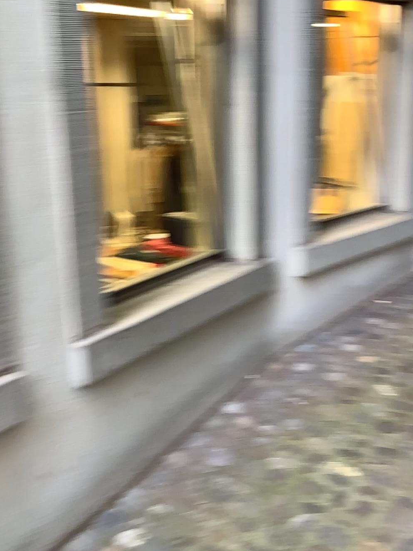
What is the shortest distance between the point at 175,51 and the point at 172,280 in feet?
3.14

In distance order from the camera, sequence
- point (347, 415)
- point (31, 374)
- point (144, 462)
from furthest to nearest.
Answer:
point (347, 415)
point (144, 462)
point (31, 374)

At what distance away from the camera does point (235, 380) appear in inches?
116

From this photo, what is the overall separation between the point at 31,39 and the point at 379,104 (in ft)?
8.17

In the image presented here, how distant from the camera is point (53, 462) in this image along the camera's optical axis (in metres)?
2.09

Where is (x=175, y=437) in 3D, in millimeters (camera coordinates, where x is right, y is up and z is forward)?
(-117, -614, 2573)

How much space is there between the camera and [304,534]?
205 centimetres

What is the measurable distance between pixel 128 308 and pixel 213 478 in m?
0.65

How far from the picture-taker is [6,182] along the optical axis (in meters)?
1.79

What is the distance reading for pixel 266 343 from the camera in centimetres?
321

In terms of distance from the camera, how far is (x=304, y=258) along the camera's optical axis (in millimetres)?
3364

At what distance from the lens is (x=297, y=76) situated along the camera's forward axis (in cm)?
312

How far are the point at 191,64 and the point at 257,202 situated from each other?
688mm

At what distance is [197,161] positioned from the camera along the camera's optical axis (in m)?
2.79

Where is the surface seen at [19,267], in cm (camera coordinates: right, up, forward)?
(-52, 2, 186)

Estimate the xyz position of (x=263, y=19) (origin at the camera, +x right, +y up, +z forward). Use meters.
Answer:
(0.24, 1.09, 2.82)

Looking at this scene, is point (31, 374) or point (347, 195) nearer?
point (31, 374)

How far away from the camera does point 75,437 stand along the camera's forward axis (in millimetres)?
2166

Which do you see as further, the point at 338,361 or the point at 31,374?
the point at 338,361

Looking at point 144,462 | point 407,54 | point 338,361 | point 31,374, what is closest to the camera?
point 31,374

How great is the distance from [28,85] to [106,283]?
0.89 m

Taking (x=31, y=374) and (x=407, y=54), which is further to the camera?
(x=407, y=54)

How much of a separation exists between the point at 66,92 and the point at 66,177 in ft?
0.80
